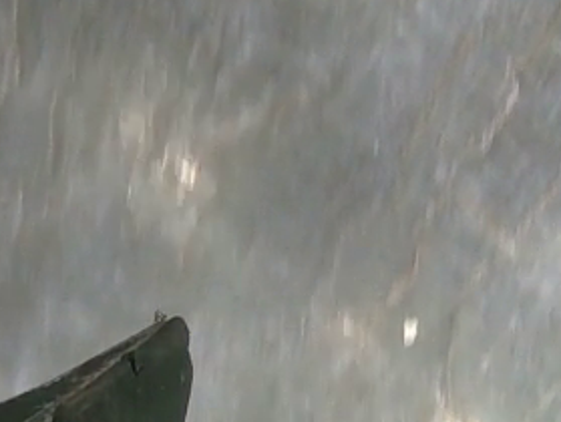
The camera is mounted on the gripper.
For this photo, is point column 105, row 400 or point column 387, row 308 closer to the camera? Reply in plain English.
Pretty sure it's point column 105, row 400.
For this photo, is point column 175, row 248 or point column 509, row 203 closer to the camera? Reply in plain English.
Pretty sure it's point column 175, row 248.
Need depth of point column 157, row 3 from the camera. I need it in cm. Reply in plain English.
25.1 centimeters or so.
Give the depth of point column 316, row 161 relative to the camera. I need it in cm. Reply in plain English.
That's 27.5 centimeters.
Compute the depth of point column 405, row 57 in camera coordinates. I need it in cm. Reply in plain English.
28.7 centimeters from the camera.
